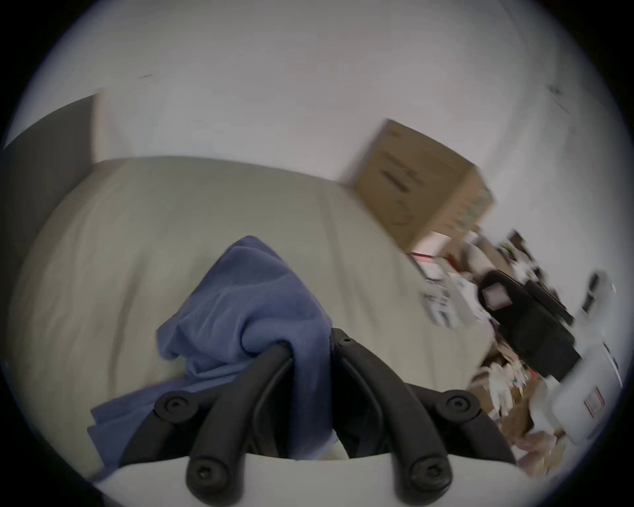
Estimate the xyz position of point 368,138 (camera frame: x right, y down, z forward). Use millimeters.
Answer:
(297, -672, 930)

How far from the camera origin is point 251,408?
0.045 metres

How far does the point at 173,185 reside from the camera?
0.499 m

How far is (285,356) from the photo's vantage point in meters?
0.081

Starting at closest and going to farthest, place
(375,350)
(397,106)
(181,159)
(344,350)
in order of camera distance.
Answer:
(344,350) < (375,350) < (181,159) < (397,106)

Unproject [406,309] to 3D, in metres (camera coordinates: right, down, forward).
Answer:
(0.281, 0.174, 0.535)

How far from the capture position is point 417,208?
28.71 inches

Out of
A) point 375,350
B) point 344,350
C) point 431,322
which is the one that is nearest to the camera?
point 344,350

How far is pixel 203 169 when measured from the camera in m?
0.640

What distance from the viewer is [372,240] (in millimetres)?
748

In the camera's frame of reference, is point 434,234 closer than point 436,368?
No

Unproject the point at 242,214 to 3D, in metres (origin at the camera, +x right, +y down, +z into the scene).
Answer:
(-0.230, -0.122, 0.537)

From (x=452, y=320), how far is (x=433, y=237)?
38.4 cm

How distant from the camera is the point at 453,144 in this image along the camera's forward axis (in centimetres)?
109.0

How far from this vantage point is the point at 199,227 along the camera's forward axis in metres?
0.431

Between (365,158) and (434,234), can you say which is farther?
(365,158)

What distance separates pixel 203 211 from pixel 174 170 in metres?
0.329

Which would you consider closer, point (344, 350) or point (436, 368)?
point (344, 350)

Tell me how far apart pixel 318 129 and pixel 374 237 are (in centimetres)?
60.7

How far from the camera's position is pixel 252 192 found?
64.4 cm

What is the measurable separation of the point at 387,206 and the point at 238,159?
775 millimetres

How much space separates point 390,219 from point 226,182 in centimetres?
74.9

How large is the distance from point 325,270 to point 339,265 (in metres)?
0.061
